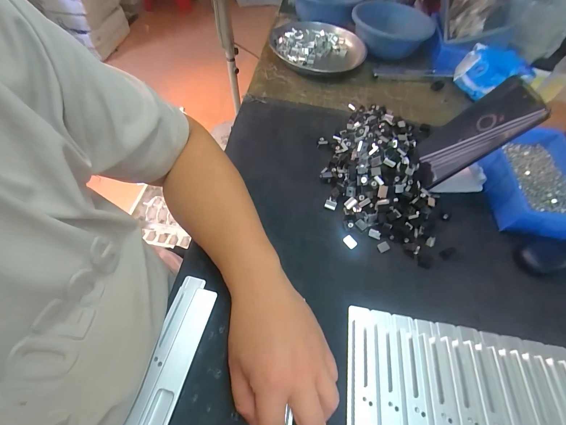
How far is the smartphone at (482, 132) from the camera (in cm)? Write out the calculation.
Edges: (416, 175), (543, 100)
Actual size across the view: about 20.7 cm
Apparent size = sqrt((543 - 416)^2 + (175 - 100)^2) = 147 px
Focal length: about 270 px
Distance from the camera = focal length * actual size / apparent size = 270 * 20.7 / 147 = 38.0 cm
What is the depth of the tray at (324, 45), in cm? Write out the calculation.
Edges: (270, 47), (366, 47)
Actual size across the view: about 23.1 cm
Apparent size = 366 - 270 = 96 px
Distance from the camera = focal length * actual size / apparent size = 270 * 23.1 / 96 = 65.0 cm
